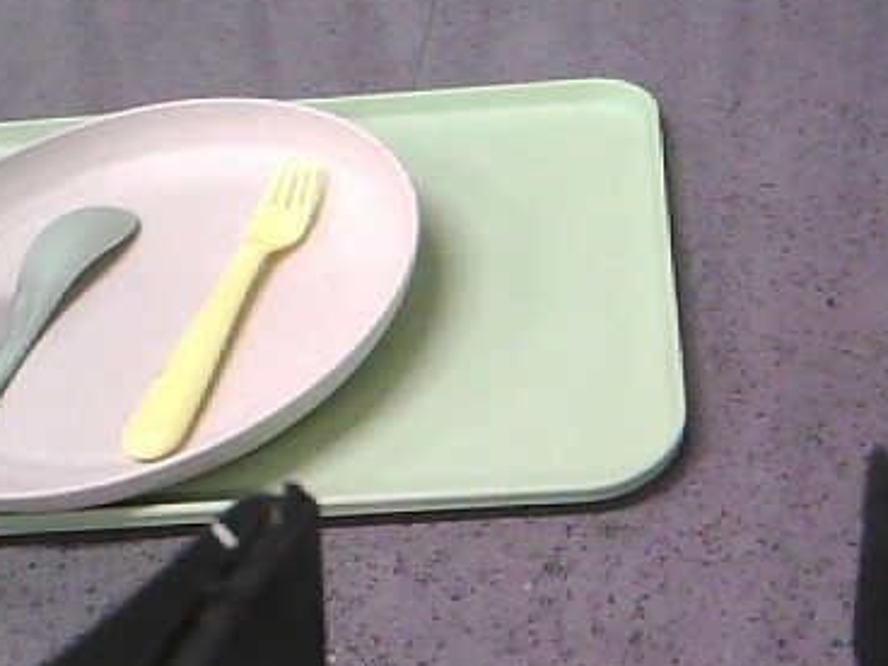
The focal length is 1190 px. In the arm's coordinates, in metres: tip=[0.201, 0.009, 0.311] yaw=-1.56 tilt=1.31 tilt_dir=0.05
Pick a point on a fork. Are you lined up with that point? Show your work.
Fork: pixel (167, 411)
Spot straight below the gripper: below the picture
Offset right in the picture ≈ -0.173 m
Offset up in the picture ≈ 0.241 m
Picture right, in the arm's axes = (cos(yaw), sin(yaw)) = (cos(-1.56), sin(-1.56)) = (0.011, -1.000)
Picture up, in the arm's axes = (-sin(yaw), cos(yaw)) = (1.000, 0.011)
Move = offset right * picture right + offset up * picture up = -0.173 * (0.011, -1.000) + 0.241 * (1.000, 0.011) = (0.239, 0.176) m
Target = tip + move = (0.201, 0.009) + (0.239, 0.176) = (0.440, 0.185) m
Length of the move = sqrt(0.239^2 + 0.176^2) = 0.297 m
Lined up (within 0.02 m)? 0.297 >= 0.02, so no
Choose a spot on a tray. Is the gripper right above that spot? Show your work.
Tray: pixel (522, 382)
Spot straight below the gripper: below the picture
Offset right in the picture ≈ -0.045 m
Offset up in the picture ≈ 0.246 m
Picture right, in the arm's axes = (cos(yaw), sin(yaw)) = (cos(-1.56), sin(-1.56)) = (0.011, -1.000)
Picture up, in the arm's axes = (-sin(yaw), cos(yaw)) = (1.000, 0.011)
Move = offset right * picture right + offset up * picture up = -0.045 * (0.011, -1.000) + 0.246 * (1.000, 0.011) = (0.246, 0.048) m
Target = tip + move = (0.201, 0.009) + (0.246, 0.048) = (0.447, 0.057) m
Length of the move = sqrt(0.246^2 + 0.048^2) = 0.251 m
Lined up (within 0.02 m)? 0.251 >= 0.02, so no
